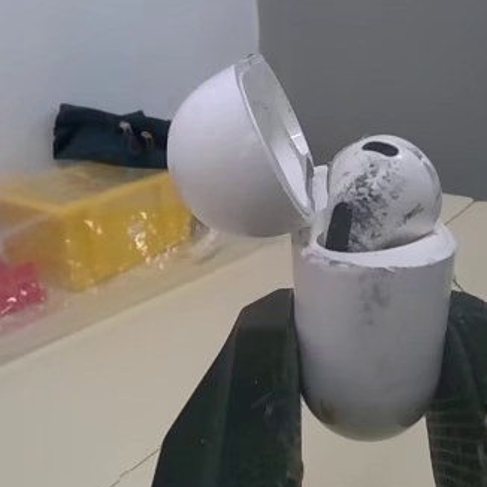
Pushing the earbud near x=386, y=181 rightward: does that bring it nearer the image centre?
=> no
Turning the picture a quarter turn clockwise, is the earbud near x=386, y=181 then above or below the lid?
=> below
